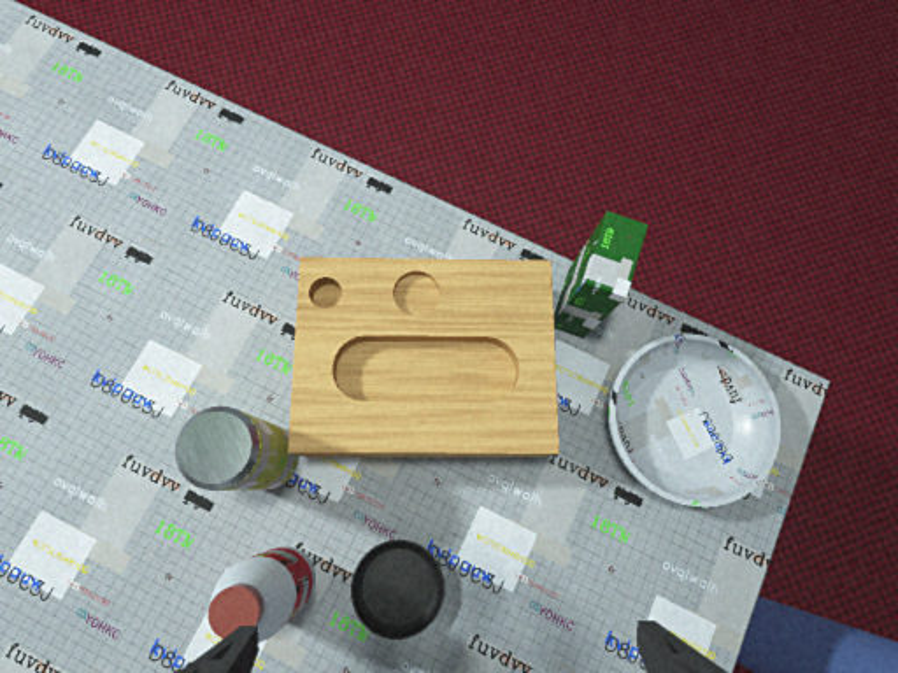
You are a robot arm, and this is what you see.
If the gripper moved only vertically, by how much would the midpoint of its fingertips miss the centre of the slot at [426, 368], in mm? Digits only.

121

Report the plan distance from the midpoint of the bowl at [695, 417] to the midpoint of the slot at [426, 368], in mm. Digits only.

223

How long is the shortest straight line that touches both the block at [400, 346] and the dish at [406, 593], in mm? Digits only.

65

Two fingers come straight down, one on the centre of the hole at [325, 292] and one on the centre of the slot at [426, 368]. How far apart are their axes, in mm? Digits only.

100

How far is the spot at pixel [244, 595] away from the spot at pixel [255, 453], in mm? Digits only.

84

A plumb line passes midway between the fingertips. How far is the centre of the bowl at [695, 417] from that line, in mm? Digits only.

232

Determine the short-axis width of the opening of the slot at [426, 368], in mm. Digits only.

51

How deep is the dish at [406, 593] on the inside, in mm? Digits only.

11

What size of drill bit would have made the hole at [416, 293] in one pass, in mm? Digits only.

37

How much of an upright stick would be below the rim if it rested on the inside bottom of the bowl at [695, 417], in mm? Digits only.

29

